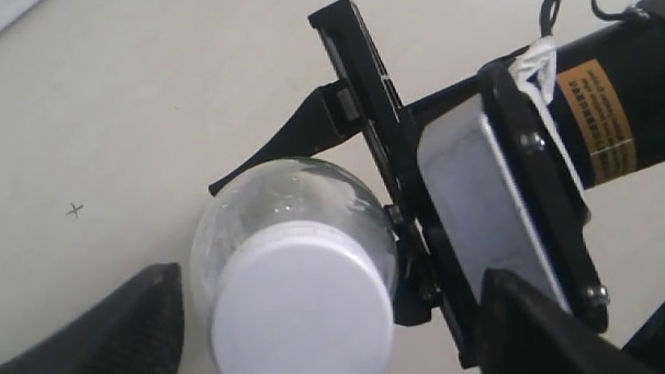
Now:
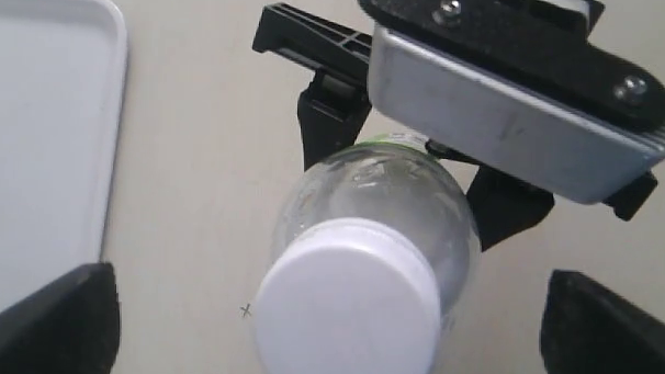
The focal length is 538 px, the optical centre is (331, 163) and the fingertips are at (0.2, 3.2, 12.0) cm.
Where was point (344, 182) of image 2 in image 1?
[335, 200]
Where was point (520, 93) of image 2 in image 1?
[536, 240]
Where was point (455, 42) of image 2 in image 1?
[527, 169]
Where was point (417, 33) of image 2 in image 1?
[504, 139]
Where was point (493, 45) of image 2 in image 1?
[544, 191]
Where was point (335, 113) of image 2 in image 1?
[333, 123]
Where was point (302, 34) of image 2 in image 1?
[358, 43]
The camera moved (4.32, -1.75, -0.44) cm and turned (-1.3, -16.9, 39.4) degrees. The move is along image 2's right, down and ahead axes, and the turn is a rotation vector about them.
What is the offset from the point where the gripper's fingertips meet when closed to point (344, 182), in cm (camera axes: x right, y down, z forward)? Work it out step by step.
Match in image 1: (335, 200)
Lens distortion: small
Without the rotation = (335, 200) rotated by (1.3, 16.9, -39.4) degrees = (506, 124)
Shift in x = 506 - 344 = 162 px
Pixels from centre = 506 - 331 = 175 px
Depth = (focal length × move right - pixels from centre × move ahead) / shift = (538 × 4.32 - 175 × (-0.44)) / 162 = (2324.16 - (-77)) / 162 = 2401.16 / 162 = 14.8 cm
Right of the camera = (x - centre x) × depth / focal length = (344 - 331) × 14.8 / 538 = 0.4 cm
Down from the camera = (y - centre y) × depth / focal length = (182 - 163) × 14.8 / 538 = 0.5 cm
From the fingertips = (right, down, depth) - fingertips = (0.4, 0.5, 14.8) - (0.2, 3.2, 12.0) = (0.2, -2.7, 2.8) cm
Between the fingers? no
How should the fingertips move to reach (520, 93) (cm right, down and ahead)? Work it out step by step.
Match in image 1: (536, 240)
Lens distortion: small
Without the rotation = (536, 240) rotated by (1.3, 16.9, -39.4) degrees = (733, 7)
Shift in x = 733 - 520 = 213 px
Pixels from centre = 733 - 331 = 402 px
Depth = (focal length × move right - pixels from centre × move ahead) / shift = (538 × 4.32 - 402 × (-0.44)) / 213 = (2324.16 - (-176.88)) / 213 = 2501.04 / 213 = 11.7 cm
Right of the camera = (x - centre x) × depth / focal length = (520 - 331) × 11.7 / 538 = 4.1 cm
Down from the camera = (y - centre y) × depth / focal length = (93 - 163) × 11.7 / 538 = -1.5 cm
From the fingertips = (right, down, depth) - fingertips = (4.1, -1.5, 11.7) - (0.2, 3.2, 12.0) = (3.9, -4.7, -0.3) cm
Between the fingers? no
